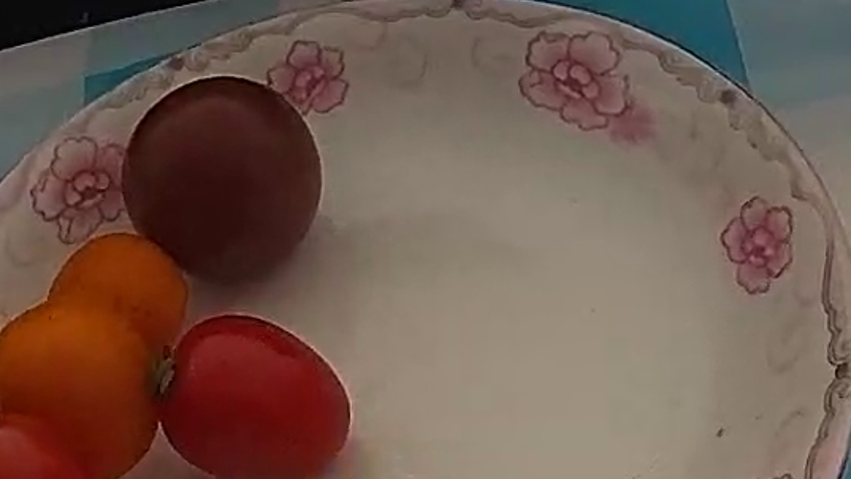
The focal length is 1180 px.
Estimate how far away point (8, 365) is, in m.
0.196
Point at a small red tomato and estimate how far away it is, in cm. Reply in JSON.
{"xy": [259, 411], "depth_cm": 20.3}
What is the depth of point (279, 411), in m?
0.204
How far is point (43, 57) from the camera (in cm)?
32.4
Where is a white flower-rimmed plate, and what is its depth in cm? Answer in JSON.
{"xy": [576, 283], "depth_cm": 23.2}
